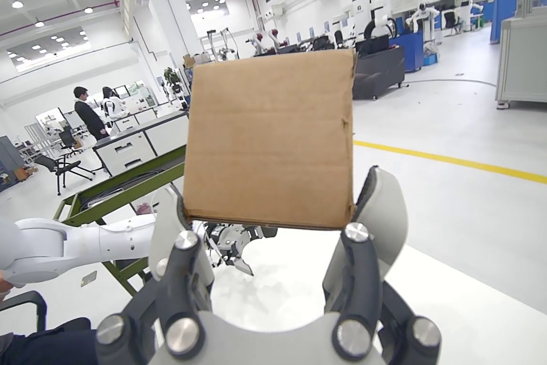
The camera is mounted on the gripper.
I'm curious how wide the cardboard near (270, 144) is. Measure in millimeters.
Best guess: 76 millimeters.
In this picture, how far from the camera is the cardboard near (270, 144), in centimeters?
Looks like 10.1 centimeters.
